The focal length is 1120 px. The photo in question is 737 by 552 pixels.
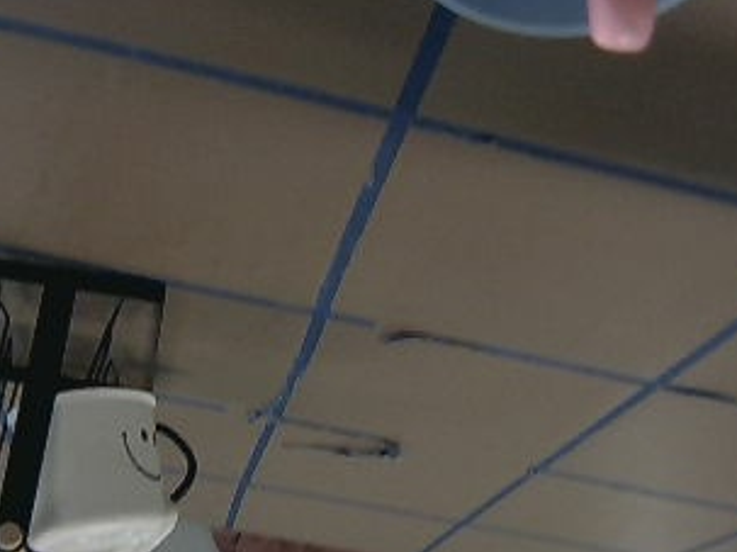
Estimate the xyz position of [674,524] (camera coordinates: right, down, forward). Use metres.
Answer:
(0.308, 0.249, 1.106)

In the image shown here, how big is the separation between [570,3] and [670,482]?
76.7 centimetres

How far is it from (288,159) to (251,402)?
0.396 m

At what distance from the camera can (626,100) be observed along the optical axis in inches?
19.19

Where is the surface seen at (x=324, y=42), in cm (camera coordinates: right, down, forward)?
(-1.8, -9.7, 47.9)

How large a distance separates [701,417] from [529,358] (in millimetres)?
156

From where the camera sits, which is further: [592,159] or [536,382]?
[536,382]

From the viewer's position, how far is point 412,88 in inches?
19.75

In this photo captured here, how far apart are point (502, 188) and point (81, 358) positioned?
40.6cm

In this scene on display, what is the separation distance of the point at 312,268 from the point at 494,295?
0.363 feet

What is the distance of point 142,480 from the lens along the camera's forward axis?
70.1cm

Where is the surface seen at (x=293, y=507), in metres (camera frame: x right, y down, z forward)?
(-0.084, 0.258, 1.243)

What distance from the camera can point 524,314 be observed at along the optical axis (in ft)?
2.285

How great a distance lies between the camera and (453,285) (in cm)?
67.3

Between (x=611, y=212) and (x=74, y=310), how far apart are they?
38.4 cm

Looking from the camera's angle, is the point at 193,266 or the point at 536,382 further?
the point at 536,382

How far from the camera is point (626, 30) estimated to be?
0.217m

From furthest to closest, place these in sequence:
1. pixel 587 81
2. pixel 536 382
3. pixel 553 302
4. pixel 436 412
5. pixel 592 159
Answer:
pixel 436 412, pixel 536 382, pixel 553 302, pixel 592 159, pixel 587 81

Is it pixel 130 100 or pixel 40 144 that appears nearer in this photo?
pixel 130 100

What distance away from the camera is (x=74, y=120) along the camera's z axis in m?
0.562

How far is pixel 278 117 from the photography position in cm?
53.6

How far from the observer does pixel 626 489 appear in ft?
3.347

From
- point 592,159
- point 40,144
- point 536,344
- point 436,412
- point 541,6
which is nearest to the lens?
point 541,6
